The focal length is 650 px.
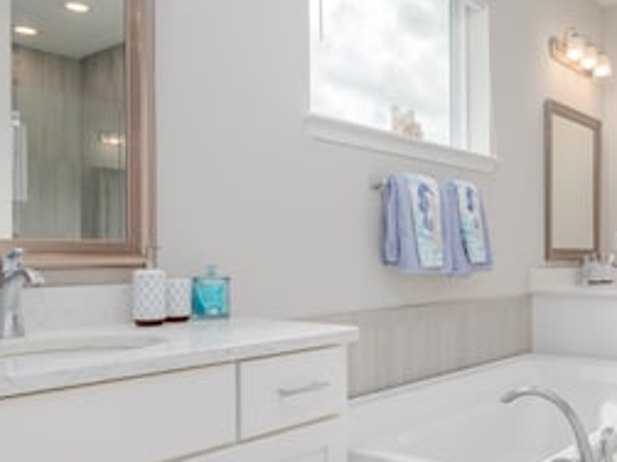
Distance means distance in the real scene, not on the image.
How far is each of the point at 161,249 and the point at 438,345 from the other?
4.22 feet

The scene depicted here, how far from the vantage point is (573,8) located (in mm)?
3625

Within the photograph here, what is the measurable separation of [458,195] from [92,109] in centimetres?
142

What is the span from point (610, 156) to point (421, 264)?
226 centimetres

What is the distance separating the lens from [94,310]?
1650 millimetres

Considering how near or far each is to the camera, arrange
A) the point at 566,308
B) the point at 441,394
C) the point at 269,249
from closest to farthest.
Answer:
the point at 269,249, the point at 441,394, the point at 566,308

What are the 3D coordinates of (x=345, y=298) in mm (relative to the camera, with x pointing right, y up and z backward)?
(149, -236, -2235)

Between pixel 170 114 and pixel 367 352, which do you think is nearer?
pixel 170 114

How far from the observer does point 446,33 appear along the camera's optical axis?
9.60 ft

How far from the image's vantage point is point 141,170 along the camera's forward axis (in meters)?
1.73

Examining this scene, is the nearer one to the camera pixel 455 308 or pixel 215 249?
pixel 215 249

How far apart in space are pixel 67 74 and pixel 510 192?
208cm

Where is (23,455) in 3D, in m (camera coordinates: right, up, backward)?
(-0.40, -0.33, -1.01)

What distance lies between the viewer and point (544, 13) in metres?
3.35

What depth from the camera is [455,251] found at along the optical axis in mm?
2492

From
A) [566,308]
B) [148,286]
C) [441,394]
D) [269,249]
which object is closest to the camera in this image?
[148,286]

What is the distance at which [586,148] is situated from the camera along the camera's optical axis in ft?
12.1

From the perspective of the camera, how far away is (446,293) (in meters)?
2.64

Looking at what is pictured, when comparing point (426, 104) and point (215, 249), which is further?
point (426, 104)

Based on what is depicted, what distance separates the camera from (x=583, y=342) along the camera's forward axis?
297cm

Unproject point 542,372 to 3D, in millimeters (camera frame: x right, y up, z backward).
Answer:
(1082, -647, -2798)

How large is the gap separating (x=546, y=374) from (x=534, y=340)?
1.29ft

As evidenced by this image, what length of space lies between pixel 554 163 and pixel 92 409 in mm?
2893
